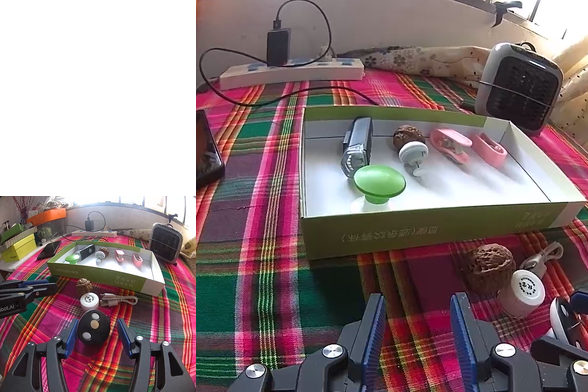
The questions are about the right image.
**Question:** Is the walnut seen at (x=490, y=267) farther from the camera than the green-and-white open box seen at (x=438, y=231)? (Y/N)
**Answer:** N

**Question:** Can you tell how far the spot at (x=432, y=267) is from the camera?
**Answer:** I'd say 159 millimeters.

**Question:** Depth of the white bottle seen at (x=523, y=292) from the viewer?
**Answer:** That's 132 millimeters.

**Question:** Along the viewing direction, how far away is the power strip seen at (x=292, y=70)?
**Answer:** It's about 381 millimeters away.

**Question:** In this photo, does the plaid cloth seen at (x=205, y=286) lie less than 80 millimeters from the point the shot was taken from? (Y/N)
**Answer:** N

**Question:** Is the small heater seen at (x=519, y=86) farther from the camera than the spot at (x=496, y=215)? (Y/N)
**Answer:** Y

